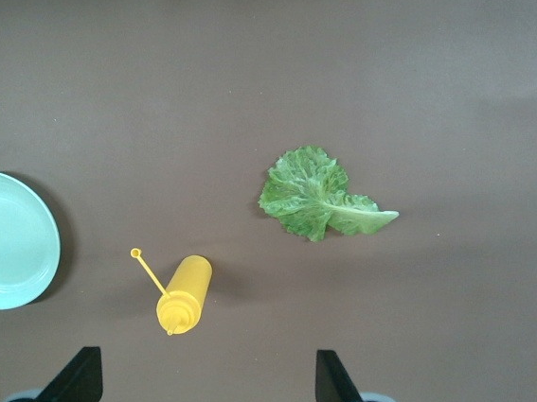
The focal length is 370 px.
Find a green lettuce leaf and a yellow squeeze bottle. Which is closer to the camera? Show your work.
Green lettuce leaf: pixel (304, 194), depth: about 48.3 cm
Yellow squeeze bottle: pixel (182, 299), depth: about 38.2 cm
Comparison: 38.2 < 48.3
Answer: yellow squeeze bottle
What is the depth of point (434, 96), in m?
0.470
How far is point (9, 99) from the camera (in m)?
0.487
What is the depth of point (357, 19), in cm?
45.6
